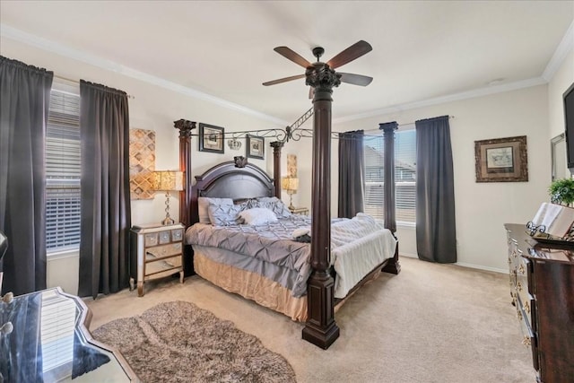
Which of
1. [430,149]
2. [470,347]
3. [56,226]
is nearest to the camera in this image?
[470,347]

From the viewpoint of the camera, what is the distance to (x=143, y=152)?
3113 millimetres

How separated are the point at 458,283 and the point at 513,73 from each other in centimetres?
290

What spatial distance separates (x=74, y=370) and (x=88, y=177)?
2.22 meters

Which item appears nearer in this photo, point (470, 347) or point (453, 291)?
point (470, 347)

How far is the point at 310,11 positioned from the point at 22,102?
2.82 meters

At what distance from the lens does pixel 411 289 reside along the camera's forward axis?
9.66 feet

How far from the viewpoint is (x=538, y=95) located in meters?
3.26

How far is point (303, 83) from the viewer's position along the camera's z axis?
3.38m

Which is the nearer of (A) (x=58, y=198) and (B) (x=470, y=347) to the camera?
(B) (x=470, y=347)

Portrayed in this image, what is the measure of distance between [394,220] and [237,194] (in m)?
2.63

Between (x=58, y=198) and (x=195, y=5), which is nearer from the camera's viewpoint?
(x=195, y=5)

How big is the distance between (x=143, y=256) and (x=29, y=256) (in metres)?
0.93

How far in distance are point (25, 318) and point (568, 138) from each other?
430 centimetres

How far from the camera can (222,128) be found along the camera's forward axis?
13.4 feet

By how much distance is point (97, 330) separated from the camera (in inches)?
80.4

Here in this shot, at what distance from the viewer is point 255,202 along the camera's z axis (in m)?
4.09

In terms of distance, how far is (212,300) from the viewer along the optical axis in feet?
8.76

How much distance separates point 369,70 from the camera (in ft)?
9.77

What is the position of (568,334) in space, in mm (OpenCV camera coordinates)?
(1553, 788, 1279)

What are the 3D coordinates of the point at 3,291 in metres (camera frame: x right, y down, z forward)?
(-2.66, 0.94, 2.17)

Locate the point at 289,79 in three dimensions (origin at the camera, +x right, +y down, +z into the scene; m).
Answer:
(0.02, -1.11, 2.30)

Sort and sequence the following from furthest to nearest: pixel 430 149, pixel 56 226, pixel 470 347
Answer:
pixel 430 149, pixel 56 226, pixel 470 347
